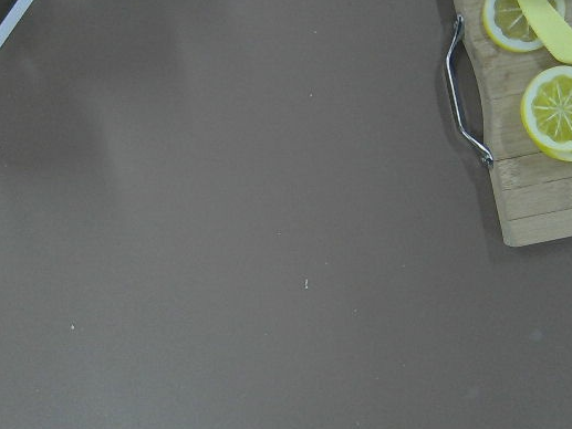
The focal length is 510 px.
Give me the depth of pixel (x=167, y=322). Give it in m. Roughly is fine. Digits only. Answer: 0.40
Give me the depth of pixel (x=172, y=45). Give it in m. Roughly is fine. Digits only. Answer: 0.40
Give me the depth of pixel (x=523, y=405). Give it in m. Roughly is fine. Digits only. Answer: 0.40
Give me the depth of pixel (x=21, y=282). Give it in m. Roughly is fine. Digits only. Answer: 0.40
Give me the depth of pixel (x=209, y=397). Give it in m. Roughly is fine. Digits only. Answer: 0.40
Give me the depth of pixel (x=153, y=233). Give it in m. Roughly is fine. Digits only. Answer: 0.40
